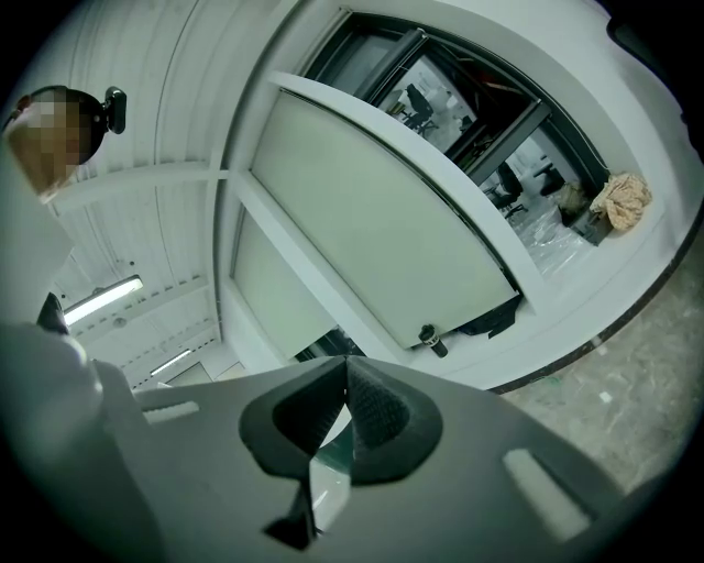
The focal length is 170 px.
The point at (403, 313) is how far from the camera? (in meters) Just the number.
0.905
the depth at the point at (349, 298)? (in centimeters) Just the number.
101.8
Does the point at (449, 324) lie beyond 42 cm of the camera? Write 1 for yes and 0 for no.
1
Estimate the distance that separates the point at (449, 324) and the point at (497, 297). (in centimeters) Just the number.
27.7
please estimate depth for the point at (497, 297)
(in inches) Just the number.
23.4
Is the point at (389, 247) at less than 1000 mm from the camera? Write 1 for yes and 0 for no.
1
